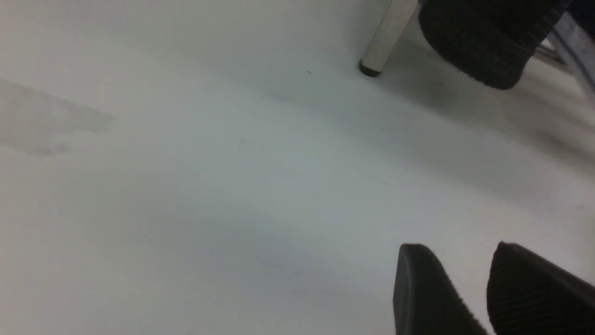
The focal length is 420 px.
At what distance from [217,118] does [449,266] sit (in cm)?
18.3

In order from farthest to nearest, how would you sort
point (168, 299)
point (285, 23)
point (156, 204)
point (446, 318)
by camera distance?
1. point (285, 23)
2. point (156, 204)
3. point (168, 299)
4. point (446, 318)

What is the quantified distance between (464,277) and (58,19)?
0.342 metres

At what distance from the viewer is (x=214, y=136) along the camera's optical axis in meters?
0.281

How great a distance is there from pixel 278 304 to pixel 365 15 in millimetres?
360

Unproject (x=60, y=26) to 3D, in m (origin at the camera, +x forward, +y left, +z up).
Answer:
(0.311, 0.177, 0.108)

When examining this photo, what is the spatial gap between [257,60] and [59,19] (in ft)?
0.497

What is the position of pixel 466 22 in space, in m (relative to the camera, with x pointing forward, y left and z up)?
(0.276, -0.109, 0.099)

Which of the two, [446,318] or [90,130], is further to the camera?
[90,130]

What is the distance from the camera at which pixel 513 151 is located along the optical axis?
1.258ft

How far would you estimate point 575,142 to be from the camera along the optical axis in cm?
43.1

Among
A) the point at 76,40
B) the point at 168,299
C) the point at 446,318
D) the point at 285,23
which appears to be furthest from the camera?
the point at 285,23

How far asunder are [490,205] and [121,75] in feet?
0.946

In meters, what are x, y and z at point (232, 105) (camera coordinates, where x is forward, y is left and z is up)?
(0.307, 0.049, 0.049)

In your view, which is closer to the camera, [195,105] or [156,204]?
[156,204]

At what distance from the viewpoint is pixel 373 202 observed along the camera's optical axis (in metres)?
0.286

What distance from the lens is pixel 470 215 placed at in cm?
31.0

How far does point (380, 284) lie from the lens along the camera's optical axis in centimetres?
24.5

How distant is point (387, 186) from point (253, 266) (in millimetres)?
123

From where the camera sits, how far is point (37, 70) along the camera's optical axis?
27.5 centimetres

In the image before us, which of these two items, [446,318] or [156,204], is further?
[156,204]

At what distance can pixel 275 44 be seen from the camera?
37.8 cm

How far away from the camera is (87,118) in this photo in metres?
0.259
